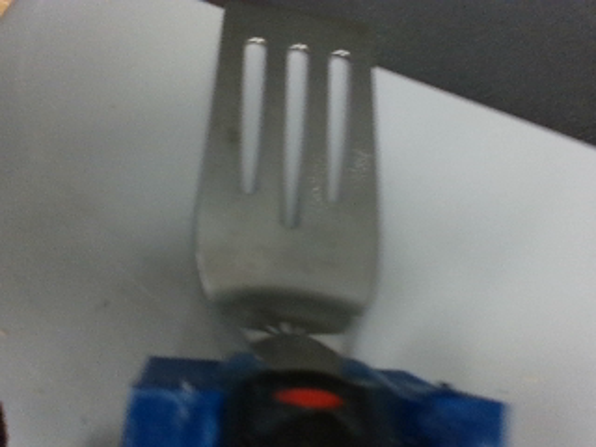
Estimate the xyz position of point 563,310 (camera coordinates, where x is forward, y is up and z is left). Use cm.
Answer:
(14.2, -2.2, -6.3)

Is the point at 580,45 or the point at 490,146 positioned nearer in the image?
the point at 490,146

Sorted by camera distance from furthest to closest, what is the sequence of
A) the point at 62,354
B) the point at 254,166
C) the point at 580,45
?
the point at 580,45 > the point at 254,166 > the point at 62,354

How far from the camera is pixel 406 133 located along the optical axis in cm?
15.5

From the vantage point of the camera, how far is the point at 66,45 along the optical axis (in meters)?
0.144

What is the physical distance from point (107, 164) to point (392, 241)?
7.0 cm

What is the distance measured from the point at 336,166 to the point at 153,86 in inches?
1.97

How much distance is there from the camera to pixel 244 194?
0.134 m

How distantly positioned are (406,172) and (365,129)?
0.016 meters

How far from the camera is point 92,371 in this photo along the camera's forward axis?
112mm

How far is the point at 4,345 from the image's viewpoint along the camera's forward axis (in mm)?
111

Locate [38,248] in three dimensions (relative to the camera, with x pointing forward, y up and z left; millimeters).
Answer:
(120, -5, 57)

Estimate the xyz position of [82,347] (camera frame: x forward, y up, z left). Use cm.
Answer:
(11.4, -2.5, 4.5)

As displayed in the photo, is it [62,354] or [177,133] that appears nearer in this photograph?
[62,354]

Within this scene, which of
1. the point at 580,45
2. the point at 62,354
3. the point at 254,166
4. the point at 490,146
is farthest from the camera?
the point at 580,45

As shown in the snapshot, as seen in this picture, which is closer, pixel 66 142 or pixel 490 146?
pixel 66 142

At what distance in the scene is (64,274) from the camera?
4.70 inches

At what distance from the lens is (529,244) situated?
0.485ft

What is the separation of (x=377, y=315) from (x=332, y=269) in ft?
0.049

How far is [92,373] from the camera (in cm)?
11.2

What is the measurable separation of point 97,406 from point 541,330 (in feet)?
0.331

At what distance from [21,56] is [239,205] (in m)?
0.066

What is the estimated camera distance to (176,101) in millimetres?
143
